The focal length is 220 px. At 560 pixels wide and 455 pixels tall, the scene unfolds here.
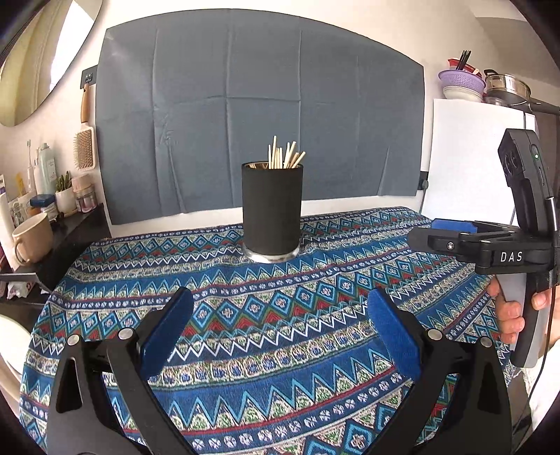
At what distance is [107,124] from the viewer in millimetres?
393

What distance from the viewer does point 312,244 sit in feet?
1.419

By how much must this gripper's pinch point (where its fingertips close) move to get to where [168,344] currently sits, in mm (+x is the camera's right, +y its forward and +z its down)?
(-47, -56, 15)

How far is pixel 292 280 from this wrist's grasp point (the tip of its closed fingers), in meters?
0.213

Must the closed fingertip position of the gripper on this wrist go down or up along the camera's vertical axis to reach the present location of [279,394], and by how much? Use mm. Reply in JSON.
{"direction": "down", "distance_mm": 129}

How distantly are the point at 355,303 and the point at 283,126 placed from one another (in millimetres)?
486

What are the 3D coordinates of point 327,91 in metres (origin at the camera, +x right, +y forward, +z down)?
(0.145, 0.541, -0.414)

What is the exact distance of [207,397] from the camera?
0.155 meters

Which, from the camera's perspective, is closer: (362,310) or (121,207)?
(362,310)

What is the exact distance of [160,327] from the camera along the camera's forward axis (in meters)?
0.071

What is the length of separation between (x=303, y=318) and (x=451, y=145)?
92.3cm

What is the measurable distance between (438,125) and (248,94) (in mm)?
818

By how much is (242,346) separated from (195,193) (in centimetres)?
45.4

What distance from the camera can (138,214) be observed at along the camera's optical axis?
528 millimetres

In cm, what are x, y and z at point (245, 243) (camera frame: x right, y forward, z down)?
(-6.3, 40.4, 2.8)

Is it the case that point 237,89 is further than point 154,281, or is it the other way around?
point 237,89

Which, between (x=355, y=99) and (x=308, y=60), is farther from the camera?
(x=355, y=99)

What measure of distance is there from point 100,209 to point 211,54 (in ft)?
1.740

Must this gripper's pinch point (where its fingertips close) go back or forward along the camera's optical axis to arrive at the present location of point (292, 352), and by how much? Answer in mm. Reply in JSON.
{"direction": "forward", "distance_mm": 85}

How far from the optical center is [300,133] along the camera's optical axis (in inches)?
22.64

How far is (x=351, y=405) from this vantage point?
149mm

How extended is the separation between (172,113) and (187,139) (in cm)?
8.4

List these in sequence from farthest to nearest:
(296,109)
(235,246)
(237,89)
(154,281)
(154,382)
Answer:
(296,109)
(237,89)
(235,246)
(154,281)
(154,382)

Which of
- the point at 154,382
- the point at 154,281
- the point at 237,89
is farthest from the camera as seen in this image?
the point at 237,89

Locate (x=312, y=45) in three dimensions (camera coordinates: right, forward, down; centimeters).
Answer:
(9.8, 46.3, -54.6)

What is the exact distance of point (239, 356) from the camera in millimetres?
207

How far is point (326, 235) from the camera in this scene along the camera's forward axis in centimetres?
48.7
